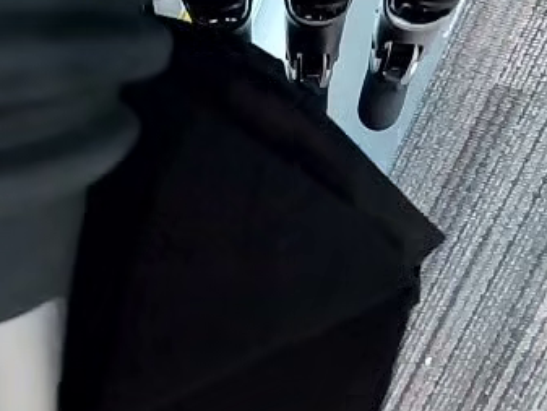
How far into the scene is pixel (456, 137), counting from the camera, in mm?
324 millimeters.

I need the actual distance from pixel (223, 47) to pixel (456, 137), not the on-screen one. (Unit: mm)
249 millimeters.

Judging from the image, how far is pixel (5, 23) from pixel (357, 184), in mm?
82 millimeters.

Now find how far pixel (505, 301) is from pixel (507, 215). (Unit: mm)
51 millimeters.

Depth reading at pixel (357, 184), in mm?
115 millimeters.

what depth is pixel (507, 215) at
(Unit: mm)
309 millimeters.

